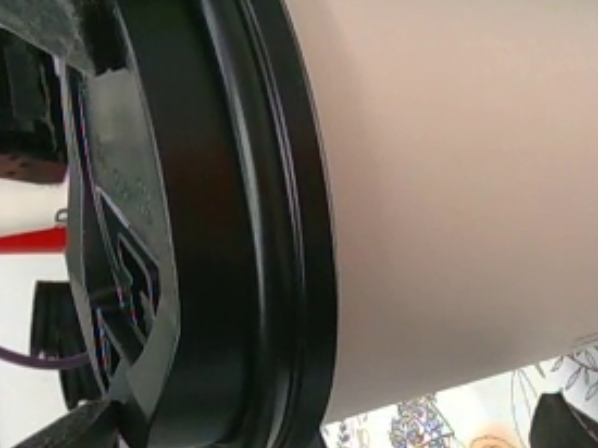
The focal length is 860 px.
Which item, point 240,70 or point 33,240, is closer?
point 240,70

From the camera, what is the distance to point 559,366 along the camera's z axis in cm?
22.4

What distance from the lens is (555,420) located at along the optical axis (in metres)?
0.135

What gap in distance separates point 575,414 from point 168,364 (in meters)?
0.065

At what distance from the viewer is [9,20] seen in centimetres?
12.6

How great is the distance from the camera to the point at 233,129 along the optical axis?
106 millimetres

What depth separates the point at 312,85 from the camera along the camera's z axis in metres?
0.109

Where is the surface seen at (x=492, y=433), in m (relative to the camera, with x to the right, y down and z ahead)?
(0.059, 0.064, 0.255)

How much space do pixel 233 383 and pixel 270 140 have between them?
33 millimetres

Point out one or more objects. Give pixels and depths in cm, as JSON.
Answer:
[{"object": "cup", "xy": [512, 148], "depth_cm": 12.2}]

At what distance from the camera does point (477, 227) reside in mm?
120

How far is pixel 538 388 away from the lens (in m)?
0.234

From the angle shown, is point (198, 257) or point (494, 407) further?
point (494, 407)

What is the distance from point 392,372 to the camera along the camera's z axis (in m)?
0.123

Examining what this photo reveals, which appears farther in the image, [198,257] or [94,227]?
[94,227]

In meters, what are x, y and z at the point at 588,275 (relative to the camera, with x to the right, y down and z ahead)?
(0.046, 0.008, 0.134)

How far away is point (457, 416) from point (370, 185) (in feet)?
0.593
